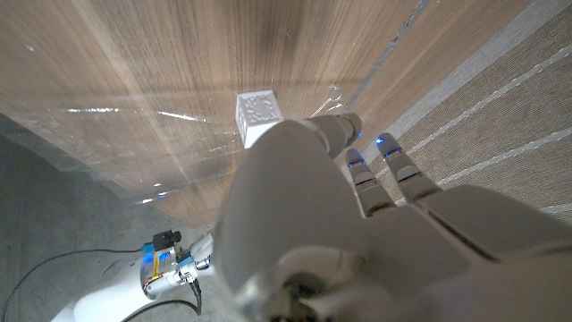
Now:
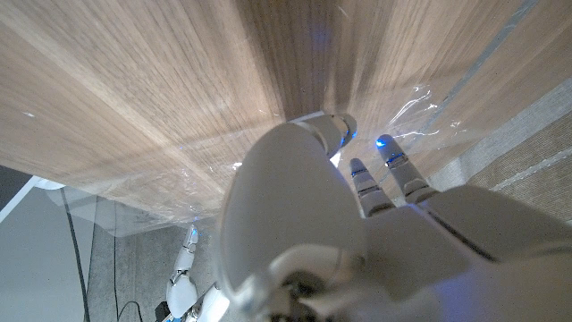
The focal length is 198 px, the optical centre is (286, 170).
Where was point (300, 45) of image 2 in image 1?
[260, 36]
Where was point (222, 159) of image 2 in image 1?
[180, 111]
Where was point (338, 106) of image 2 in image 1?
[280, 89]
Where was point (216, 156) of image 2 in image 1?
[175, 107]
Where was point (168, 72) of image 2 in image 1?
[160, 27]
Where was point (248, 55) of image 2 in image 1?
[224, 33]
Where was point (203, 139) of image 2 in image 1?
[169, 92]
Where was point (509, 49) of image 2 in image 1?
[382, 76]
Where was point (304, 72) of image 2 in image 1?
[260, 56]
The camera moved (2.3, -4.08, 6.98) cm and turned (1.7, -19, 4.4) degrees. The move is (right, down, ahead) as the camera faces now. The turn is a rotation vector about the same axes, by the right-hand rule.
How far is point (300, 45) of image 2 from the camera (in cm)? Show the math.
In image 1: (260, 36)
Lens distortion: small, but non-square pixels can throw off triangulation
Estimated depth ≈ 14.1 cm
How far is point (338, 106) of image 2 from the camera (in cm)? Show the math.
In image 1: (280, 89)
Lens distortion: small, but non-square pixels can throw off triangulation
Estimated depth ≈ 21.3 cm
